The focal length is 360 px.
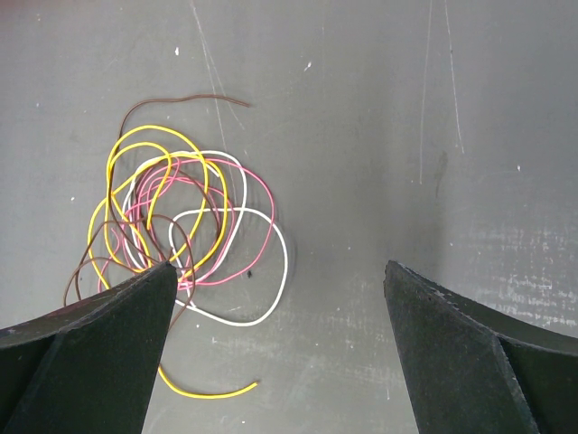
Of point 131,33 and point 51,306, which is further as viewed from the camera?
point 51,306

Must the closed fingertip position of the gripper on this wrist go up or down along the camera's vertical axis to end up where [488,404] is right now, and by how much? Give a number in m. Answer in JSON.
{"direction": "down", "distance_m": 0.019}

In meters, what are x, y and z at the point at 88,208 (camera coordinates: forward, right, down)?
(0.308, -0.176, -0.010)

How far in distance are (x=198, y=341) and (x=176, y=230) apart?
84 millimetres

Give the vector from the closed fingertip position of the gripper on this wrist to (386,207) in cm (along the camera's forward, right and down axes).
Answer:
(6.2, 6.2, -2.8)

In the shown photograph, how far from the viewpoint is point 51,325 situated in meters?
0.079

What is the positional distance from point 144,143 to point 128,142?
0.83 inches

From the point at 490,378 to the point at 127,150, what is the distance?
0.967 ft

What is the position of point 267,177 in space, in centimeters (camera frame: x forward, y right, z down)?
(24.1, -1.4, -2.9)

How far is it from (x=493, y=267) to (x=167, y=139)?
23.9 centimetres

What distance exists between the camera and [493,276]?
0.616 ft

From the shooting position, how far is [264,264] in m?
0.240

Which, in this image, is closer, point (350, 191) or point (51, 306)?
point (350, 191)

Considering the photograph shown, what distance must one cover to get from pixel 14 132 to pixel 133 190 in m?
0.174

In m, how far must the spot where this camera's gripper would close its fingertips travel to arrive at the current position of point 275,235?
0.089

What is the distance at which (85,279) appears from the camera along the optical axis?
1.006 ft

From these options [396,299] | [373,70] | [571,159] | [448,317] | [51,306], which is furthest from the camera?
[51,306]

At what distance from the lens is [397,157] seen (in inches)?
8.23

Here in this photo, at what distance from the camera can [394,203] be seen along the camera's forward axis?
8.23 inches

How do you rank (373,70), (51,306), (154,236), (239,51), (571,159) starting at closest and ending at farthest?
(571,159) < (373,70) < (239,51) < (154,236) < (51,306)

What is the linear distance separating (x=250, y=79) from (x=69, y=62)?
0.643 ft

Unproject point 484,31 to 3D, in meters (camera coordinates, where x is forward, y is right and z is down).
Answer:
(0.193, 0.108, -0.104)

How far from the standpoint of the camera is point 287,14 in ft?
0.788

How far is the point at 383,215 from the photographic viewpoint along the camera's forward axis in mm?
211

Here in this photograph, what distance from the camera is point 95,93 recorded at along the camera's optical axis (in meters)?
0.309

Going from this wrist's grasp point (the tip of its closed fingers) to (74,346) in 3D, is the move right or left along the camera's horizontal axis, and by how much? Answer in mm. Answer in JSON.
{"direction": "left", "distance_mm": 42}

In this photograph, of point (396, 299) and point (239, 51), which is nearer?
point (396, 299)
